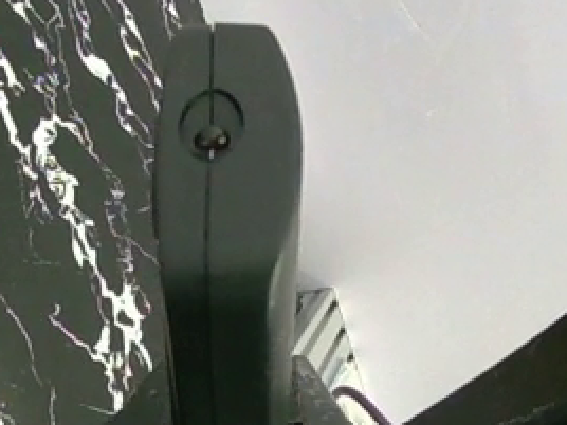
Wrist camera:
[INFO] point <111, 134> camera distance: 51.9 centimetres.
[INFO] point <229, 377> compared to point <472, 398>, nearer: Point <229, 377>.
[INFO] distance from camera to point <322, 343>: 77.1 centimetres.
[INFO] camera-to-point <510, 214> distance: 73.8 centimetres.
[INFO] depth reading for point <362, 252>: 79.3 centimetres.
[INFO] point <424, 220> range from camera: 76.3 centimetres.
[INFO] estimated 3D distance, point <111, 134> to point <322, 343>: 33.8 centimetres.
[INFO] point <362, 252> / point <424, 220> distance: 6.8 centimetres.
